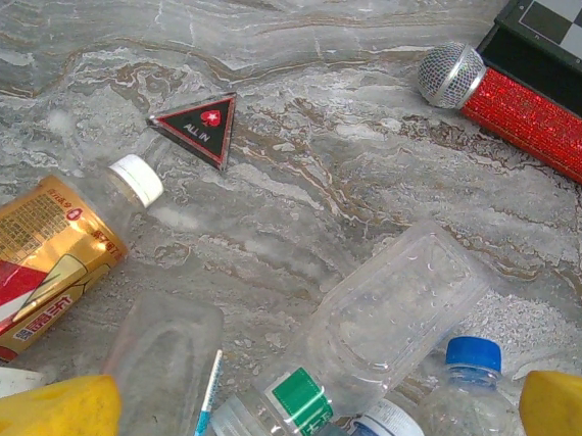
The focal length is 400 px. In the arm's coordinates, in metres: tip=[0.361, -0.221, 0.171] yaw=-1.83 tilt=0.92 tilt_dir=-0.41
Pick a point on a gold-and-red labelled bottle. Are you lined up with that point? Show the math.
Gold-and-red labelled bottle: pixel (42, 255)
Spot straight below the gripper: (276, 418)
Error right in the image: about -0.115 m
Error up in the image: about 0.069 m
Image right, in the arm's axes = (cos(yaw), sin(yaw)) = (cos(-1.83), sin(-1.83)) = (-0.256, -0.967)
Image up, in the arm's axes = (-sin(yaw), cos(yaw)) = (0.967, -0.256)
Move = error right * image right + error up * image up = -0.115 * (-0.256, -0.967) + 0.069 * (0.967, -0.256) = (0.096, 0.094) m
Goal = tip + move = (0.361, -0.221) + (0.096, 0.094) = (0.457, -0.127) m
Length of the move = sqrt(0.096^2 + 0.094^2) = 0.134 m
Lined up (within 0.02 m)? 0.134 >= 0.02, so no
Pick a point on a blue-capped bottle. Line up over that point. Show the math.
Blue-capped bottle: pixel (471, 403)
Spot straight below the gripper: (276, 418)
Error right in the image: about 0.099 m
Error up in the image: about 0.008 m
Image right, in the arm's axes = (cos(yaw), sin(yaw)) = (cos(-1.83), sin(-1.83)) = (-0.256, -0.967)
Image up, in the arm's axes = (-sin(yaw), cos(yaw)) = (0.967, -0.256)
Move = error right * image right + error up * image up = 0.099 * (-0.256, -0.967) + 0.008 * (0.967, -0.256) = (-0.018, -0.098) m
Goal = tip + move = (0.361, -0.221) + (-0.018, -0.098) = (0.343, -0.319) m
Length of the move = sqrt((-0.018)^2 + (-0.098)^2) = 0.100 m
Lined up before the move (within 0.02 m)? 0.100 >= 0.02, so no
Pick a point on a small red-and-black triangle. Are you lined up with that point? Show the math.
Small red-and-black triangle: pixel (200, 125)
Spot straight below the gripper: (276, 418)
Error right in the image: about -0.060 m
Error up in the image: about 0.195 m
Image right, in the arm's axes = (cos(yaw), sin(yaw)) = (cos(-1.83), sin(-1.83)) = (-0.256, -0.967)
Image up, in the arm's axes = (-sin(yaw), cos(yaw)) = (0.967, -0.256)
Move = error right * image right + error up * image up = -0.060 * (-0.256, -0.967) + 0.195 * (0.967, -0.256) = (0.204, 0.008) m
Goal = tip + move = (0.361, -0.221) + (0.204, 0.008) = (0.565, -0.213) m
Length of the move = sqrt(0.204^2 + 0.008^2) = 0.204 m
Lined up (within 0.02 m)? 0.204 >= 0.02, so no
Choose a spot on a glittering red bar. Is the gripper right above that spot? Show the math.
Glittering red bar: pixel (552, 117)
Spot straight below the gripper: (276, 418)
Error right in the image: about 0.204 m
Error up in the image: about 0.214 m
Image right, in the arm's axes = (cos(yaw), sin(yaw)) = (cos(-1.83), sin(-1.83)) = (-0.256, -0.967)
Image up, in the arm's axes = (-sin(yaw), cos(yaw)) = (0.967, -0.256)
Move = error right * image right + error up * image up = 0.204 * (-0.256, -0.967) + 0.214 * (0.967, -0.256) = (0.155, -0.252) m
Goal = tip + move = (0.361, -0.221) + (0.155, -0.252) = (0.516, -0.473) m
Length of the move = sqrt(0.155^2 + (-0.252)^2) = 0.296 m
Lined up (within 0.02 m)? 0.296 >= 0.02, so no
